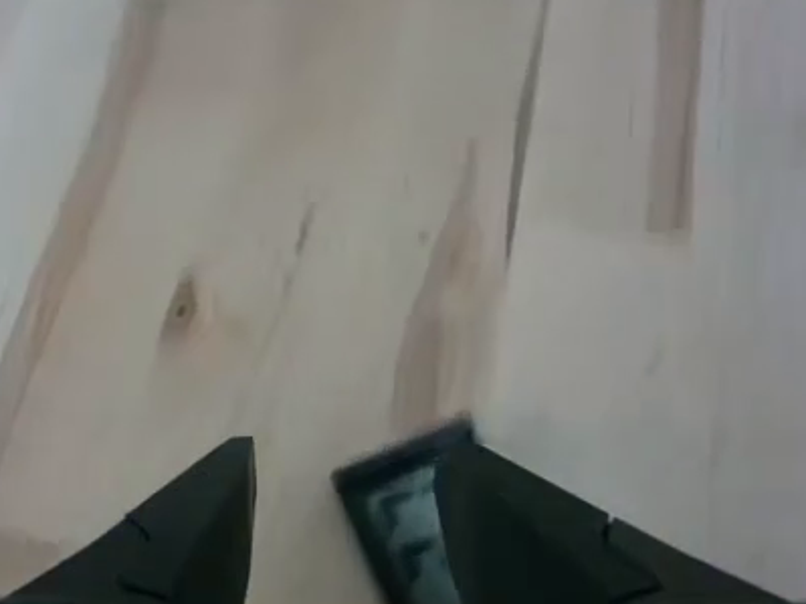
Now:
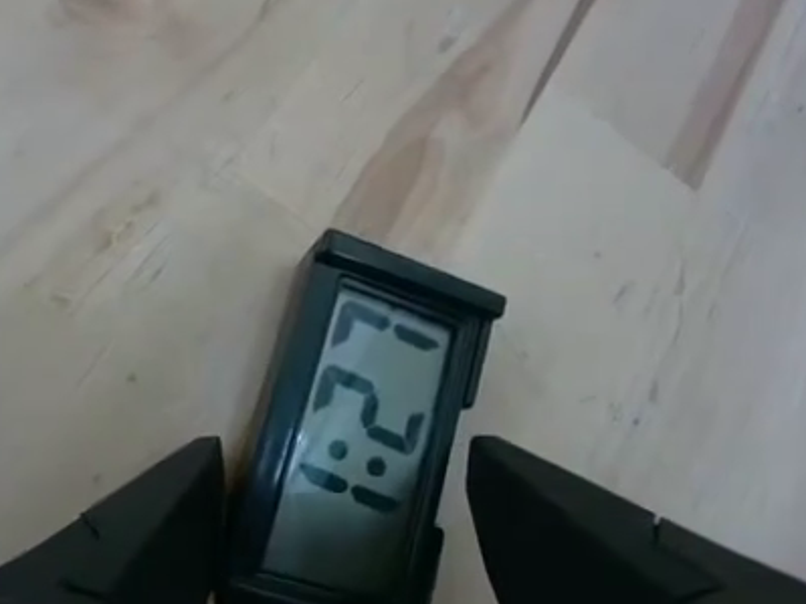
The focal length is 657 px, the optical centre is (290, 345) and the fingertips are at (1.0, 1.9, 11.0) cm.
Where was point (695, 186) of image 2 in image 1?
[685, 231]
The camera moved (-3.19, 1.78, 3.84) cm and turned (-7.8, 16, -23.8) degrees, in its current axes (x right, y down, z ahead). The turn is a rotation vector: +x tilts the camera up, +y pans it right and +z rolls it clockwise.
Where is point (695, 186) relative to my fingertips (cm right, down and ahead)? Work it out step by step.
Match in image 1: (685, 231)
Lens distortion: small
Without the rotation = (685, 231) rotated by (7.8, -16, 23.8) degrees = (502, 276)
Disparity in x = 502 - 695 = -193 px
Pixels from centre = 502 - 290 = 212 px
Depth = (focal length · move right - pixels from centre · move ahead) / disparity = (657 · (-3.19) - 212 · 3.84) / (-193) = (-2095.83 - 814.08) / (-193) = -2909.91 / (-193) = 15.1 cm
Right of the camera = (x - centre x) · depth / focal length = (695 - 290) · 15.1 / 657 = 9.3 cm
Down from the camera = (y - centre y) · depth / focal length = (186 - 345) · 15.1 / 657 = -3.7 cm
From the fingertips = (right, down, depth) - fingertips = (9.3, -3.7, 15.1) - (1.0, 1.9, 11.0) = (8.3, -5.6, 4.1) cm
Would the fingertips close on that exact spot? no
